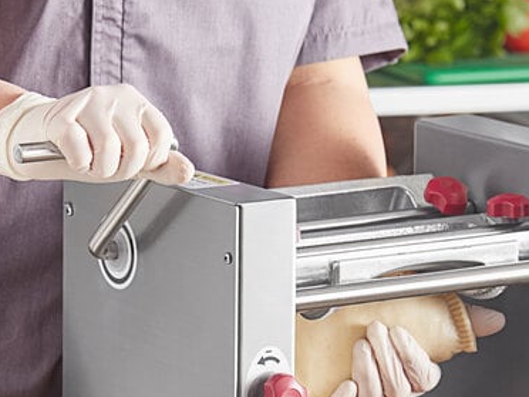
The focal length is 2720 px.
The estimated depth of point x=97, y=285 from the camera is 2.42 m.
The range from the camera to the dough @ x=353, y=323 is 2.42 m.
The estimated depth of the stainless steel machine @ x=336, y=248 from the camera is 2.33 m.
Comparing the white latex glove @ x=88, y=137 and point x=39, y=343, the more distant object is point x=39, y=343.
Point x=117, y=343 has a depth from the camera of 2.40 m.
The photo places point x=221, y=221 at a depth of 2.26 m.
